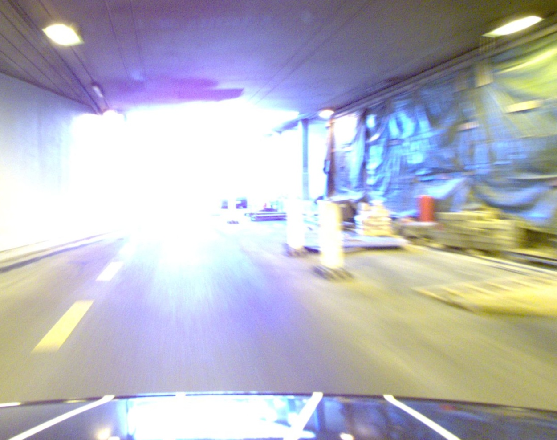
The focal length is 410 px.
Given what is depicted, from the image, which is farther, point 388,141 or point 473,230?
point 388,141

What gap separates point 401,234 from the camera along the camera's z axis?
12498 mm

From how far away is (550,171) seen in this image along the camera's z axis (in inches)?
348

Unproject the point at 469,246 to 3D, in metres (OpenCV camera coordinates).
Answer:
(3.60, 0.47, 9.30)

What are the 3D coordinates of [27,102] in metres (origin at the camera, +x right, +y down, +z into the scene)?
(-6.54, -3.06, 9.21)

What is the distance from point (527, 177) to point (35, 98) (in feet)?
37.7

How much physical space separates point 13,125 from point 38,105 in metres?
1.30

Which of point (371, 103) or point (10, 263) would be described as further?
point (371, 103)

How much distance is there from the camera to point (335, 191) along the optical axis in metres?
17.7

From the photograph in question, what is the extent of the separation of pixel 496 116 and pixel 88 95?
10000 mm

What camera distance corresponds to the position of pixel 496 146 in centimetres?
998

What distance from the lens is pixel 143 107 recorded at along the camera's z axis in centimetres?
1285

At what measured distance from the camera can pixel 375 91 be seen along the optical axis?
516 inches

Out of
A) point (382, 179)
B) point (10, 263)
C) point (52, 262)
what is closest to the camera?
point (10, 263)

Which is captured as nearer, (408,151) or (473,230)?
(473,230)

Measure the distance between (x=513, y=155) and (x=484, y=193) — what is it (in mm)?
1108

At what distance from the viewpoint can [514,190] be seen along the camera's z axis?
9651 millimetres

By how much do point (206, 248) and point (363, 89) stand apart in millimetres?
6831

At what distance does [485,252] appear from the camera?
908 centimetres

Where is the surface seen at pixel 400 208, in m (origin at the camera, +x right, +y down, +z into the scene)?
(3.39, -0.41, 13.38)

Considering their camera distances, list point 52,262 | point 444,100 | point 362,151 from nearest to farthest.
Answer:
point 52,262 < point 444,100 < point 362,151

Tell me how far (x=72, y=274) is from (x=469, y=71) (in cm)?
1010

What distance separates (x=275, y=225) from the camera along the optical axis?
1680 cm
